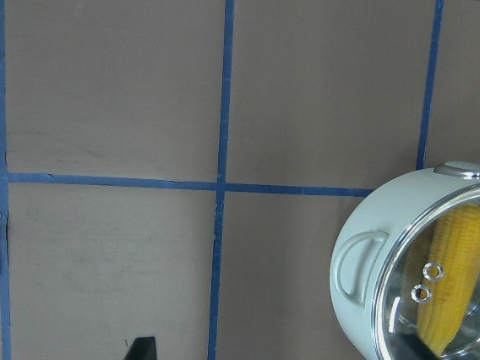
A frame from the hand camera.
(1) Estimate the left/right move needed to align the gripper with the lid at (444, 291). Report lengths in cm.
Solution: Right by 19.6 centimetres
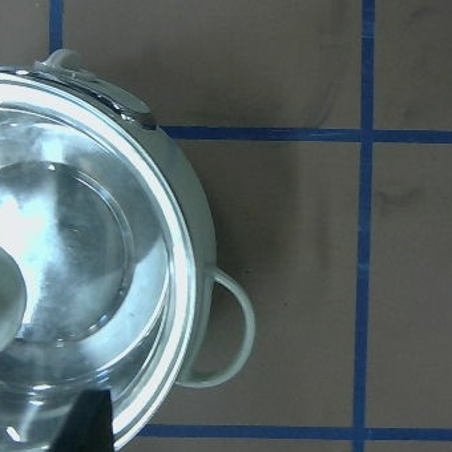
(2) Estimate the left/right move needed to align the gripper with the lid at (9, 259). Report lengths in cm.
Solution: Left by 14.1 centimetres
